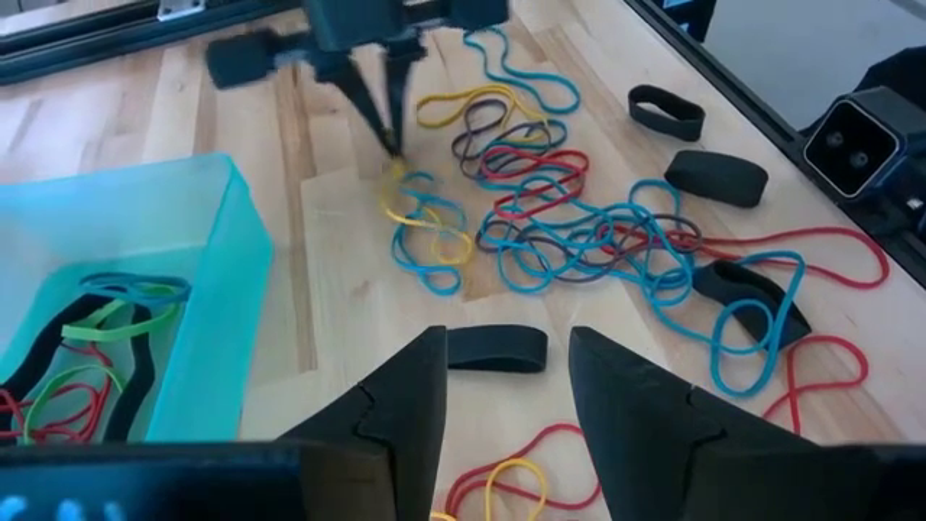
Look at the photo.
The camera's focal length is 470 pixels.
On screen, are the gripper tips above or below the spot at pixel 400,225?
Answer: below
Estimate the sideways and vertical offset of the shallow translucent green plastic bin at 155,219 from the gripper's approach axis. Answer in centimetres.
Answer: 21.4 cm to the left, then 2.0 cm down
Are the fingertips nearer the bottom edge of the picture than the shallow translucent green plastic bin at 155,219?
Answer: yes
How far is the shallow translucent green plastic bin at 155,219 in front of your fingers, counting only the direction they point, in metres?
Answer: 0.198 m
